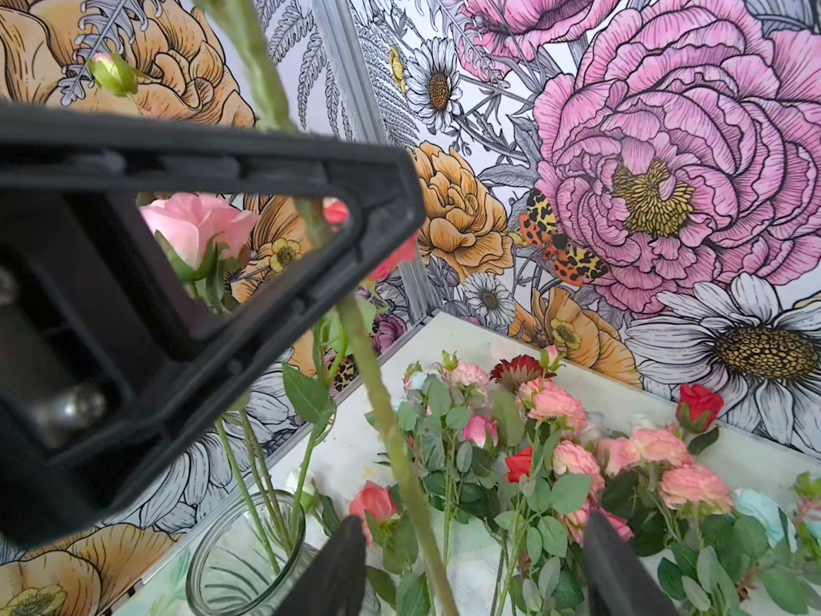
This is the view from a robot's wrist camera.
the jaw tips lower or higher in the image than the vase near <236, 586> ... higher
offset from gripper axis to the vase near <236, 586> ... left by 0.204 metres, then down by 0.272 metres
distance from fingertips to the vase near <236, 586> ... 0.368 metres
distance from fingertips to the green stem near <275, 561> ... 0.351 metres
